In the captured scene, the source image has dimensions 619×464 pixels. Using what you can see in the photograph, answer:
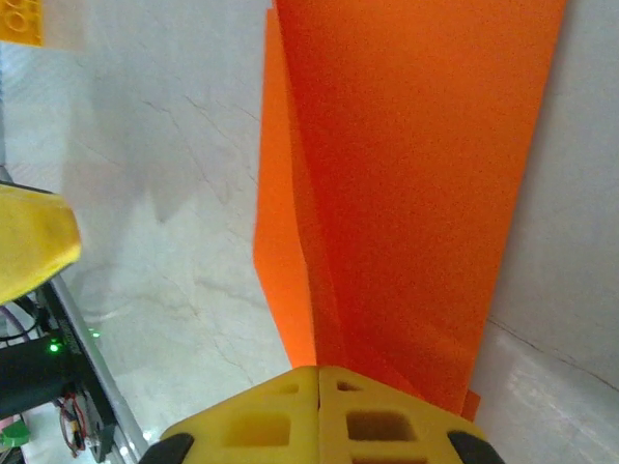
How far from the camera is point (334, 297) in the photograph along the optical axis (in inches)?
5.29

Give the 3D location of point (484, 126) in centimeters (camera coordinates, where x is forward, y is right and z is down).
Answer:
(9.6, 4.2, -2.5)

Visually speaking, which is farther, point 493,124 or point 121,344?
point 121,344

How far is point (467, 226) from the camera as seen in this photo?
4.03 inches

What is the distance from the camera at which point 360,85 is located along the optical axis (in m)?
0.119

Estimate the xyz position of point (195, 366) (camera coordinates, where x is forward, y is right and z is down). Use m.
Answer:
(0.221, -0.062, 0.073)

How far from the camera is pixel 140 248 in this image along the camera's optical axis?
0.823 ft

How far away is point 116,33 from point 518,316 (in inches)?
9.79

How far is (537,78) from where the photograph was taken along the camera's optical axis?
0.087 metres

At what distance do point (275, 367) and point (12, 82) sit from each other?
0.437m

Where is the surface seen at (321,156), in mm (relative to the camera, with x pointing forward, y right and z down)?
(133, 4, -24)

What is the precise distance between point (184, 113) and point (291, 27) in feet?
0.261

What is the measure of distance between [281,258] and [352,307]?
3.8 centimetres

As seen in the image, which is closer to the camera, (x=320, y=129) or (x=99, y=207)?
(x=320, y=129)

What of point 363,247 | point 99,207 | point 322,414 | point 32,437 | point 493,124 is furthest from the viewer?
point 32,437

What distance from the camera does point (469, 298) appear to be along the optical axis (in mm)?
104

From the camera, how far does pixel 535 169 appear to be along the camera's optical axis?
0.297ft

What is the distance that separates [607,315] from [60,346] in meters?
0.433

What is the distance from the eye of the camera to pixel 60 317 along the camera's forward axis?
39.5 centimetres

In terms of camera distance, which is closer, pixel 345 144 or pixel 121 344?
pixel 345 144

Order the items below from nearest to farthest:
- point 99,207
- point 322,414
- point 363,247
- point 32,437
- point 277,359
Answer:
point 322,414 → point 363,247 → point 277,359 → point 99,207 → point 32,437

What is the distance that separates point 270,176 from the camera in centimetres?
15.4
